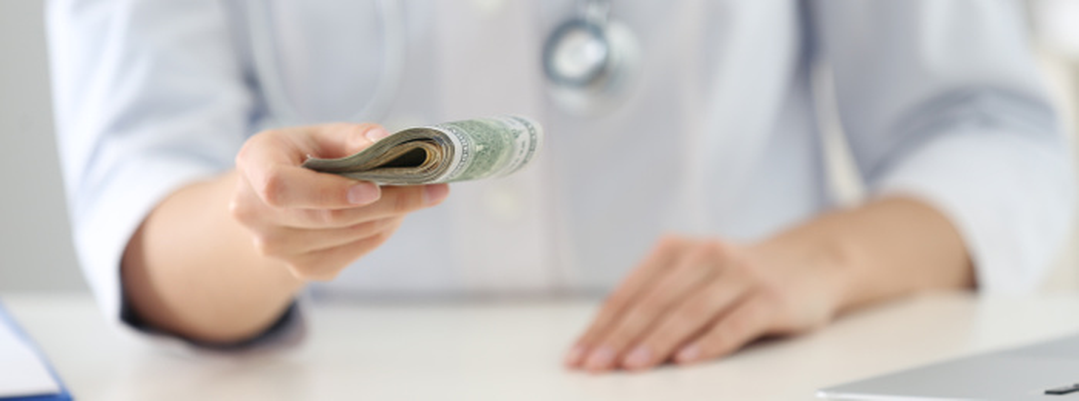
> Any idea how wide the stethoscope chest piece is? Use a full sentence.
Edge to edge, the stethoscope chest piece spans 51 millimetres.
> Depth reading at the stethoscope chest piece? Use a full sentence.
The range from the camera to the stethoscope chest piece is 882 millimetres.
